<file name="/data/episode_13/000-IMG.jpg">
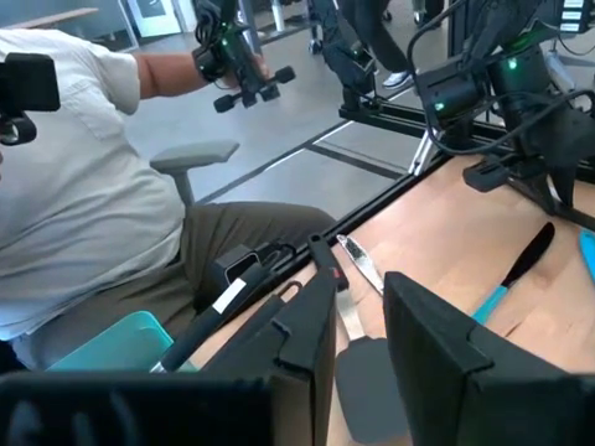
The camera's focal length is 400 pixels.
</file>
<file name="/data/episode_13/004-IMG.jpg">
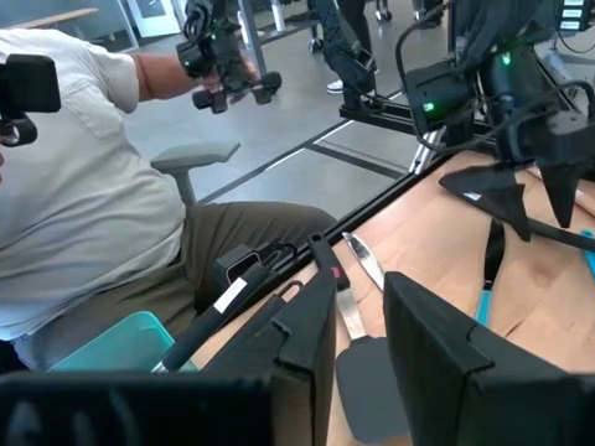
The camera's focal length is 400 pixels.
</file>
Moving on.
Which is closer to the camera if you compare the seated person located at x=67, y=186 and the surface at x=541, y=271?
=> the surface at x=541, y=271
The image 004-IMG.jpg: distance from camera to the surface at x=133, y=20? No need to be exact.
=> roughly 4011 mm
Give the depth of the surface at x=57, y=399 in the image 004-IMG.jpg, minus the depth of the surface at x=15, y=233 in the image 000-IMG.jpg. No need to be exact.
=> -579 mm
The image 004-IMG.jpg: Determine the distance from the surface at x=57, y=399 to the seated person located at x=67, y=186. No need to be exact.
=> roughly 699 mm
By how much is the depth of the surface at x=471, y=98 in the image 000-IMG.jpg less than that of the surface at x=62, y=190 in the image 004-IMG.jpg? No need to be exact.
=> 211 mm
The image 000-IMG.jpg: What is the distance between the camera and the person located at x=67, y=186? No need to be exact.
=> roughly 646 mm
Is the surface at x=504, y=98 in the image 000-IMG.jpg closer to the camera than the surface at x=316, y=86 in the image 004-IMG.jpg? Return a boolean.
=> true
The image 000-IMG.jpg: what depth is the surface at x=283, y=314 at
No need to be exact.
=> roughly 79 mm
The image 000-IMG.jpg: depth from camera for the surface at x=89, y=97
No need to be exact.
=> roughly 679 mm
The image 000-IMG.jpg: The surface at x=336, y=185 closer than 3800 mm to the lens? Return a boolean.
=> true
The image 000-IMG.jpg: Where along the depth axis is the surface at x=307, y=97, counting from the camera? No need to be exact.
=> roughly 3435 mm
